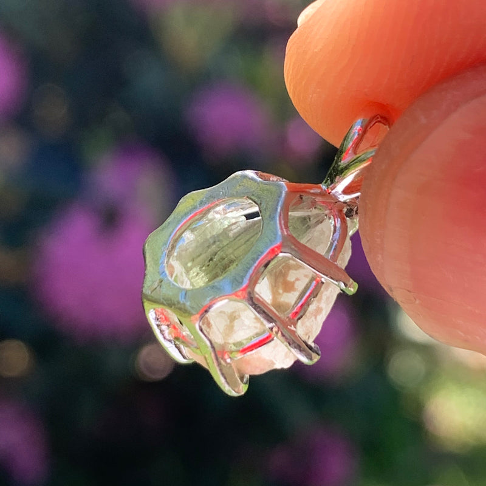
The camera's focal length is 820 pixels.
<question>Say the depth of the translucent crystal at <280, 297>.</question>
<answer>5.3 centimetres</answer>
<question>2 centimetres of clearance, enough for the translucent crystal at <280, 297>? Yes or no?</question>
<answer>yes</answer>
